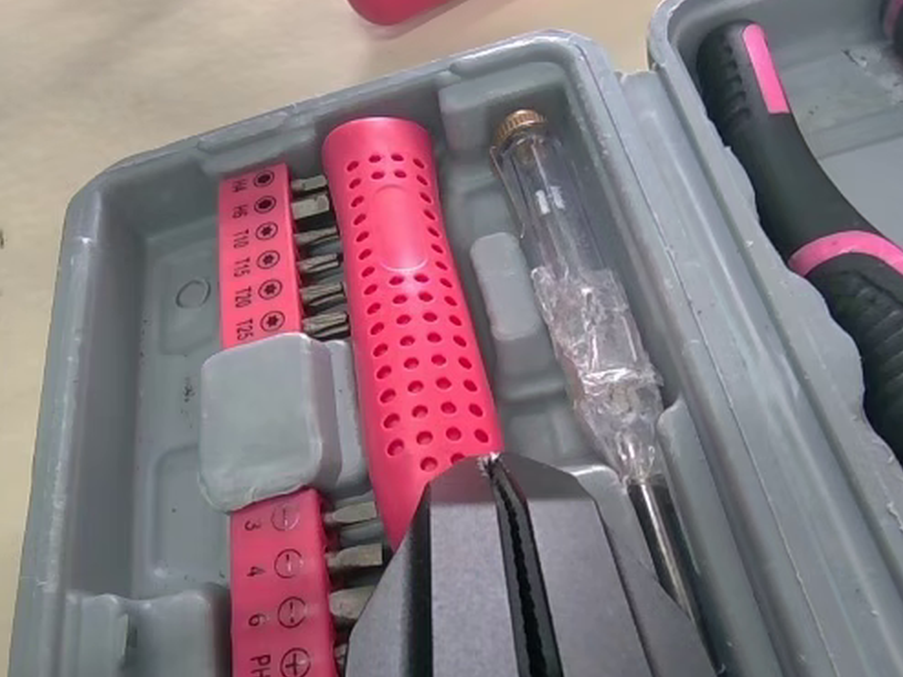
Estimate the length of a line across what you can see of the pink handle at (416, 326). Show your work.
Physical span ~ 2.1 cm
Opposite edges: (351, 336), (470, 318)
Span in pixels = sqrt((470 - 351)**2 + (336 - 318)**2) = 120 px
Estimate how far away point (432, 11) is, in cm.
19.1
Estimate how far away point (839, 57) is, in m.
0.140
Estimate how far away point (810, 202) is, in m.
0.118
